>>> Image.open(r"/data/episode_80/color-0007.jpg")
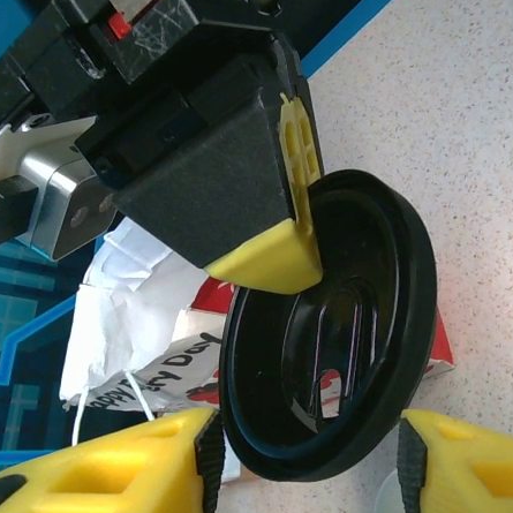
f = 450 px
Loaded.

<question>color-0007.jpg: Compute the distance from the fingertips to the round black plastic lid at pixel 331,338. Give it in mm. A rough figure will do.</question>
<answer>roughly 54 mm</answer>
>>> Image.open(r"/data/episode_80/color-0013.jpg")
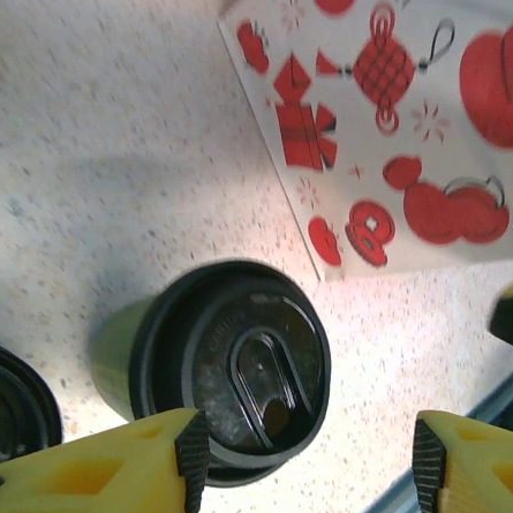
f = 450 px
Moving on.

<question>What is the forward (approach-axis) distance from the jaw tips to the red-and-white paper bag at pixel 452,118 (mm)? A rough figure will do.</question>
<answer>roughly 172 mm</answer>
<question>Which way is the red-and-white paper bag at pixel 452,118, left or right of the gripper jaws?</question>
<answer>right</answer>
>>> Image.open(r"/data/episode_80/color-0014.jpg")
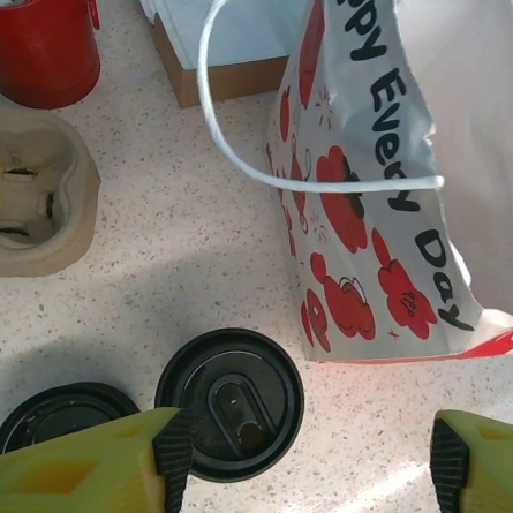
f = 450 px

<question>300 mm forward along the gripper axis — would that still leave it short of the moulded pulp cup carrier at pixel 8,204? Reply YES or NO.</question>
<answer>NO</answer>
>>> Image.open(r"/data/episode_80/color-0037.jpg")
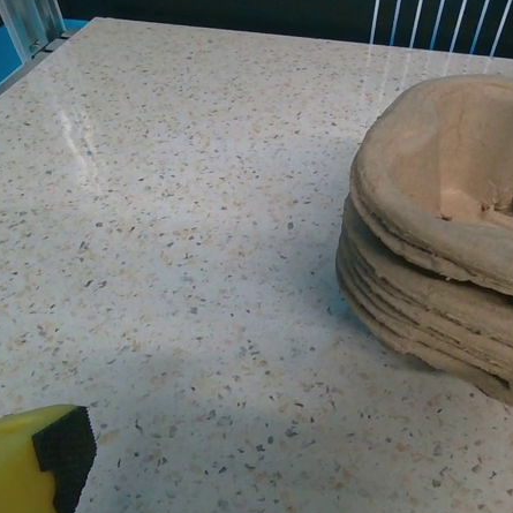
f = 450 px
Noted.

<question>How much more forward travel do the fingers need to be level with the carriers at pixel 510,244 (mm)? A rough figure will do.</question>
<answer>roughly 34 mm</answer>
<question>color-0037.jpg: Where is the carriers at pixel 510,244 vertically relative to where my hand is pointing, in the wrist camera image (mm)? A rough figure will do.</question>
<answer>up by 28 mm</answer>
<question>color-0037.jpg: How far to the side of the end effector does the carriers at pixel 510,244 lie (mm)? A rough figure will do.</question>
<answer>right by 49 mm</answer>
